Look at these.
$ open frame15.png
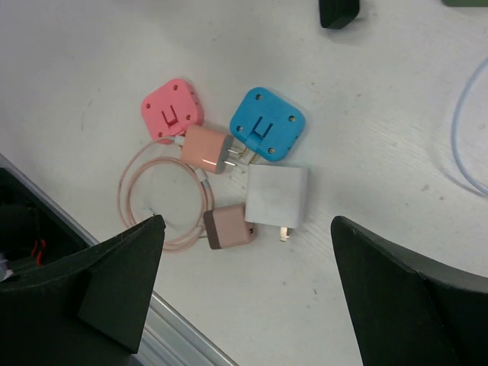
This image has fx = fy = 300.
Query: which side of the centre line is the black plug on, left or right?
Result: Right
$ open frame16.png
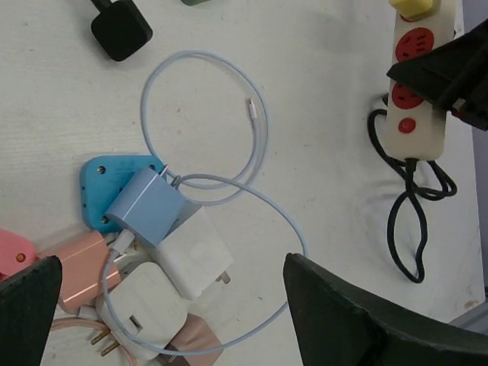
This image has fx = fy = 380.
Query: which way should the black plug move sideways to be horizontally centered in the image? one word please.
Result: Right
